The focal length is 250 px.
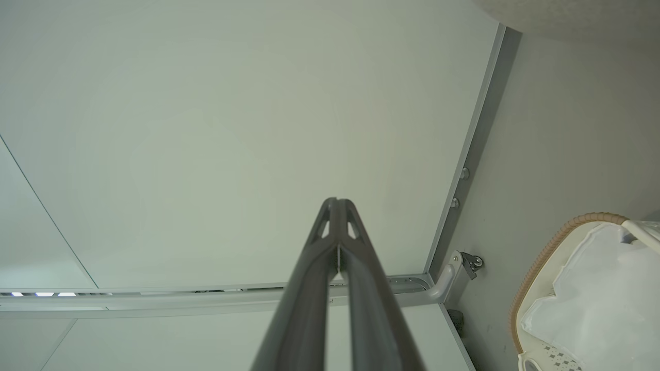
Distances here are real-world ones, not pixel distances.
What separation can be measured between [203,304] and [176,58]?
27.22 inches

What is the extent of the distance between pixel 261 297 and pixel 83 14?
2.703 ft

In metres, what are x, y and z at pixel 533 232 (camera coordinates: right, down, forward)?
(0.458, 0.105, 0.554)

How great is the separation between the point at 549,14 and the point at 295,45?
0.45 m

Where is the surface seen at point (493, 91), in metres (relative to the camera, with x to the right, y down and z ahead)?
(0.437, -0.250, 0.663)

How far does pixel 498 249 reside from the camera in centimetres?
66.4

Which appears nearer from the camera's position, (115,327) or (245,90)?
(245,90)

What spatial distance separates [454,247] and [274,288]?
2.108 ft

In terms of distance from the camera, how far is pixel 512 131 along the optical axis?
61.1 centimetres

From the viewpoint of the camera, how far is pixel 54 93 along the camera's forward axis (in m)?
0.51

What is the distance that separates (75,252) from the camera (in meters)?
0.73

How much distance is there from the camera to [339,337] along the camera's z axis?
718mm

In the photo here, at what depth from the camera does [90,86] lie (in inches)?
20.41

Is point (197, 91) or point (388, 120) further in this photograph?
point (388, 120)

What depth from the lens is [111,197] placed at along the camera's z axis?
64.9 centimetres

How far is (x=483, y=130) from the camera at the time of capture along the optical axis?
2.352ft

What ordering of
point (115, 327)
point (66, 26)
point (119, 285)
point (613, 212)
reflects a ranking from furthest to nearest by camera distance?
point (119, 285), point (115, 327), point (66, 26), point (613, 212)

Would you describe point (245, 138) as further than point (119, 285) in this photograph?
No

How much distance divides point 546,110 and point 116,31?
892mm

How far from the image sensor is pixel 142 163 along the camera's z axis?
61.7cm

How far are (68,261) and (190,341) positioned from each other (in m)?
0.46

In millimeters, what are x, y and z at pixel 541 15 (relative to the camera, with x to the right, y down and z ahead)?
(195, -156, 221)

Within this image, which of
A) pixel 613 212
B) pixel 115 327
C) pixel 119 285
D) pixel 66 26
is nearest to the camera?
pixel 613 212
